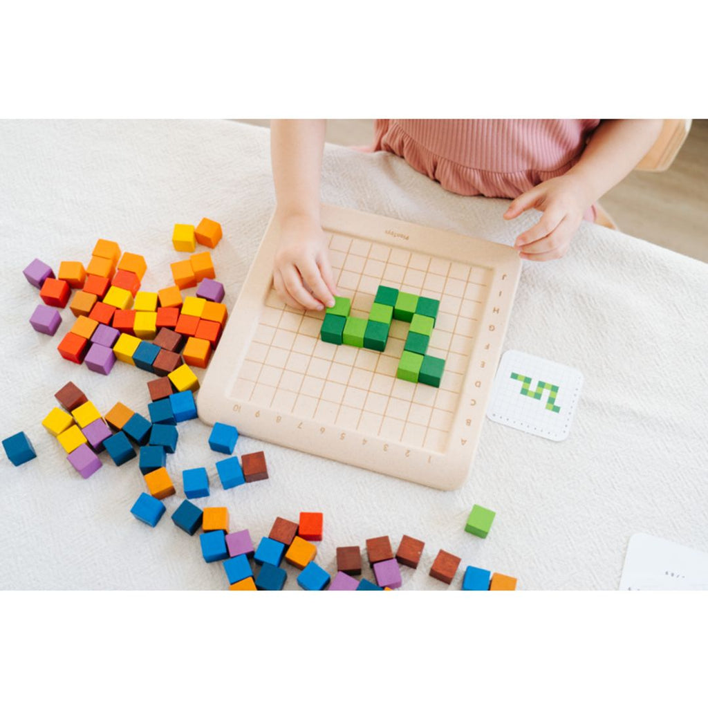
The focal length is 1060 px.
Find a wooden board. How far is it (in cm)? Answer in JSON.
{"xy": [364, 381], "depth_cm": 98.4}
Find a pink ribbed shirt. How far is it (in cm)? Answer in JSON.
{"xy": [488, 151], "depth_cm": 106.9}
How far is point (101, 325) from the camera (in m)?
1.016
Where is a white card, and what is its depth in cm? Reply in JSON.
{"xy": [534, 395], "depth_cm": 99.9}
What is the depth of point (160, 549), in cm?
93.5
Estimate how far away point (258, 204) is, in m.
1.097
